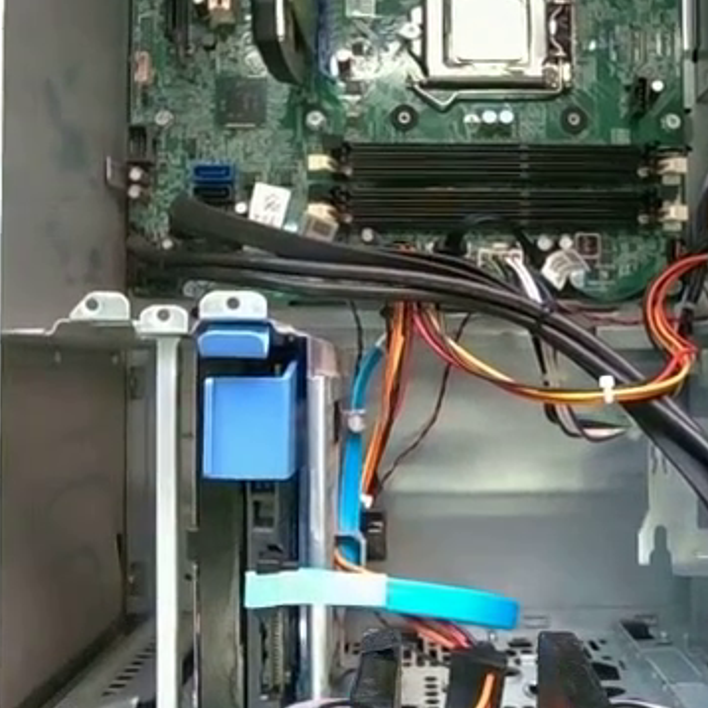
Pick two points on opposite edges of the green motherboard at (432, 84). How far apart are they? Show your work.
Real span ≈ 24.2 cm
Opposite edges: (131, 84), (681, 84)
Apparent span = 681 - 131 = 550 px
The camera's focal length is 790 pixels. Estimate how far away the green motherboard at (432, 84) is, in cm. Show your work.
Distance from the camera = focal length * real span / apparent span = 790 * 24.2 / 550 = 34.8 cm
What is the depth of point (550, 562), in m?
0.356
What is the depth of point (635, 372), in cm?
26.8
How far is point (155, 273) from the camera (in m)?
0.296
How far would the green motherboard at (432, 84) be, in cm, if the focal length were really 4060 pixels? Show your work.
Distance from the camera = focal length * real span / apparent span = 4060 * 24.2 / 550 = 178.6 cm
